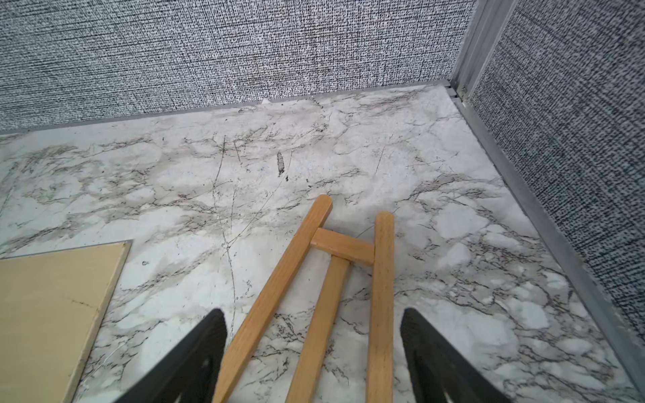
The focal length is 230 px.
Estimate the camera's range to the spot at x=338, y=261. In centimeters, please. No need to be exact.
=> 23 cm.
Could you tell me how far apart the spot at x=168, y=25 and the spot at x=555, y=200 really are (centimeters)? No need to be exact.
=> 61 cm.
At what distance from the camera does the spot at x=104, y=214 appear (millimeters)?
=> 321 mm.
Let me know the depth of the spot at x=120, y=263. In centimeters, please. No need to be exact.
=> 27 cm.
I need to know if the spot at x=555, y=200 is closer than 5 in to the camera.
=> Nope.
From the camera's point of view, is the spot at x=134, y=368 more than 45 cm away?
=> Nope.
